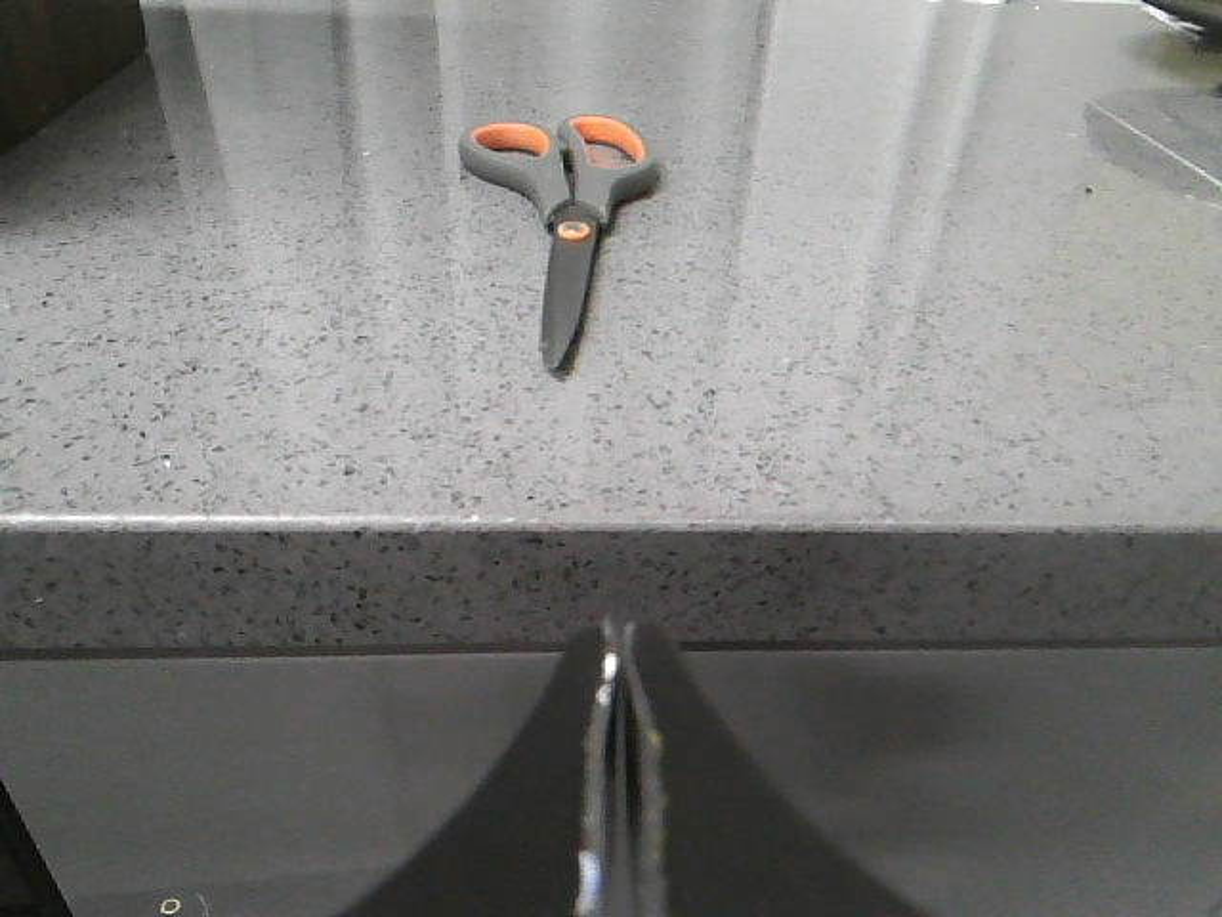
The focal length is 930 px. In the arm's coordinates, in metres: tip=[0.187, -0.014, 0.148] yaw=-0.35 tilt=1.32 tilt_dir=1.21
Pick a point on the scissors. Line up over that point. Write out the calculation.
Scissors: pixel (558, 191)
Going straight down, the gripper lands at: (618, 892)
Gap right in the picture ≈ -0.016 m
Gap up in the picture ≈ 0.258 m
Picture right, in the arm's axes = (cos(yaw), sin(yaw)) = (cos(-0.35), sin(-0.35)) = (0.939, -0.343)
Picture up, in the arm's axes = (-sin(yaw), cos(yaw)) = (0.343, 0.939)
Move = gap right × picture right + gap up × picture up = -0.016 × (0.939, -0.343) + 0.258 × (0.343, 0.939) = (0.073, 0.248) m
New position = tip + move = (0.187, -0.014) + (0.073, 0.248) = (0.260, 0.234) m
Length of the move = √(0.073² + 0.248²) = 0.259 m
Already lined up (within 0.02 m)? 0.259 ≥ 0.02, so no
